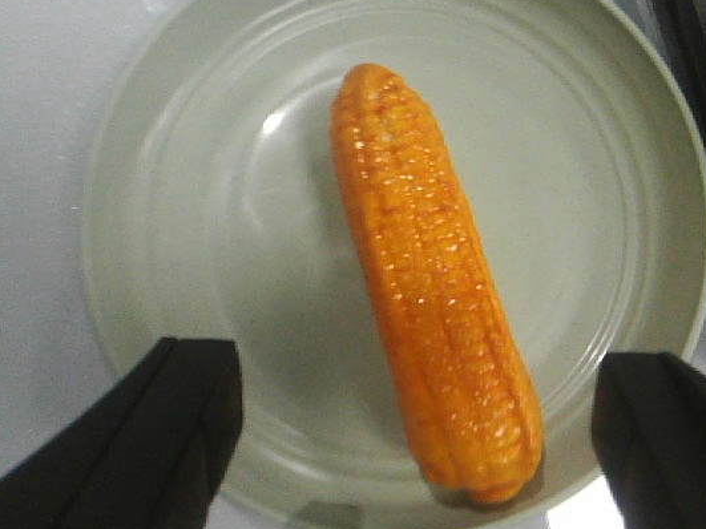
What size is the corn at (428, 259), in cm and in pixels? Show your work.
True size ≈ 13.5 cm
Endpoints: (376, 66), (495, 502)
Size in the image = √((495 − 376)² + (502 − 66)²) = 452 px
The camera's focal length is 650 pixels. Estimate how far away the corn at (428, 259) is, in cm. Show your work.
Distance = focal length × true size ÷ size in the image = 650 × 13.5 ÷ 452 = 19.4 cm
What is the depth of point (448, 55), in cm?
24.2
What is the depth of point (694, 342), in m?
0.207
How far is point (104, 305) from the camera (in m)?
0.192
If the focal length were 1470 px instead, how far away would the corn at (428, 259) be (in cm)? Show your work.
Distance = focal length × true size ÷ size in the image = 1470 × 13.5 ÷ 452 = 43.9 cm
